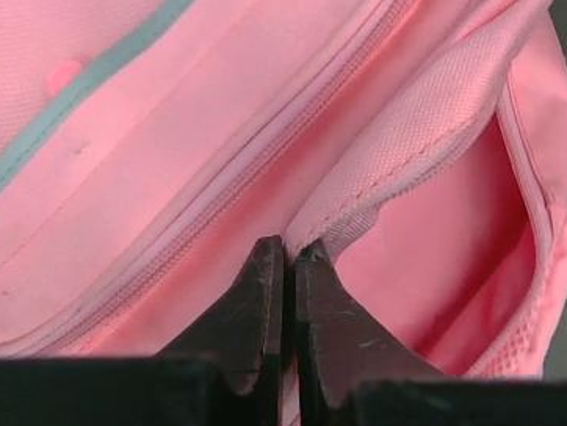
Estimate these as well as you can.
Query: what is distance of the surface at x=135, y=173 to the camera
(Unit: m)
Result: approx. 0.177 metres
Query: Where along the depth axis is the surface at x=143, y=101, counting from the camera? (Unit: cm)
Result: approx. 18.3 centimetres
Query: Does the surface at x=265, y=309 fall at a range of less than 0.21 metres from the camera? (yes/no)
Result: yes
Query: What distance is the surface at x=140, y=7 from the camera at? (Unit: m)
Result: approx. 0.197 metres
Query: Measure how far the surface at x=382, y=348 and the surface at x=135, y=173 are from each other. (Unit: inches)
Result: approx. 4.5 inches
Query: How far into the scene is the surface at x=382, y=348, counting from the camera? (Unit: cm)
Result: approx. 8.4 centimetres
